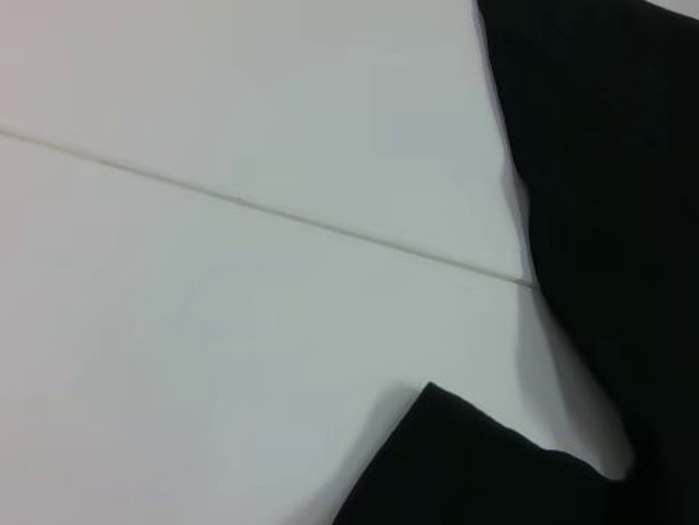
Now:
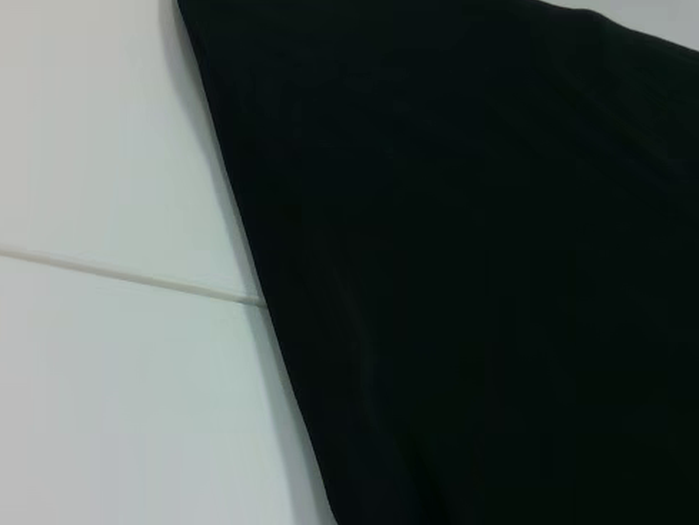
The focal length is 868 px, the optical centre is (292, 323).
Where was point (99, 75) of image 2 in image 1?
[451, 111]
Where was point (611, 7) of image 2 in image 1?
out of view
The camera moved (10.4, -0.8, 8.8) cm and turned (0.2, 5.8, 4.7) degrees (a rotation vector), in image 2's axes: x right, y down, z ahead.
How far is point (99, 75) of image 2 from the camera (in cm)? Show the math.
In image 1: (451, 111)
Lens distortion: small
Without the rotation = (451, 111) rotated by (-0.2, -5.8, -4.7) degrees = (344, 108)
Disparity in x = 344 − 99 = 245 px
Pixels from centre = 344 − 292 = 52 px
Depth = (focal length × move right − pixels from centre × move ahead) / disparity = (868 × 10.4 − 52 × 8.8) / 245 = (9027.2 − 457.6) / 245 = 8569.6 / 245 = 35.0 cm
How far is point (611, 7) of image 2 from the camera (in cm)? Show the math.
In image 1: out of view, so can't triangulate
Estimated depth ≈ 58.8 cm
